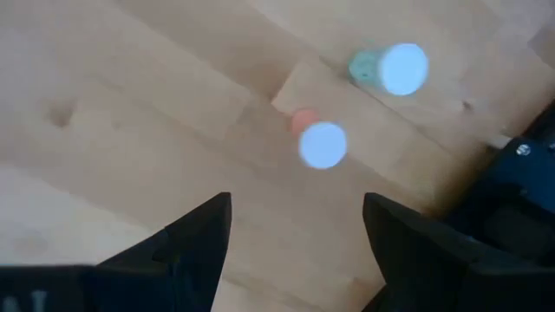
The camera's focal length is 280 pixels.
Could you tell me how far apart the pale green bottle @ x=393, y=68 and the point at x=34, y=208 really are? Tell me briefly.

10.9 inches

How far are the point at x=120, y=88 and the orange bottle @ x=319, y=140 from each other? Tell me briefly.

Close to 5.6 inches.

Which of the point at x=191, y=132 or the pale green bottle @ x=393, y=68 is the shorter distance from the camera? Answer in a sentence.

The pale green bottle @ x=393, y=68 is closer to the camera.

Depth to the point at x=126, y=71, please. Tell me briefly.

Estimated at 7.5 inches.

